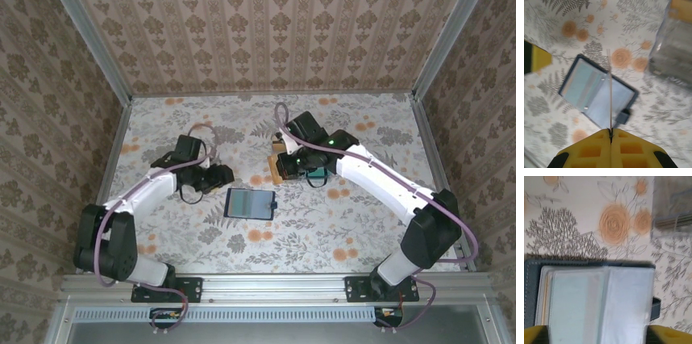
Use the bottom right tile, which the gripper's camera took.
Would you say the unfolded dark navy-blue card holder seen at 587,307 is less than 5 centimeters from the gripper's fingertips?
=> no
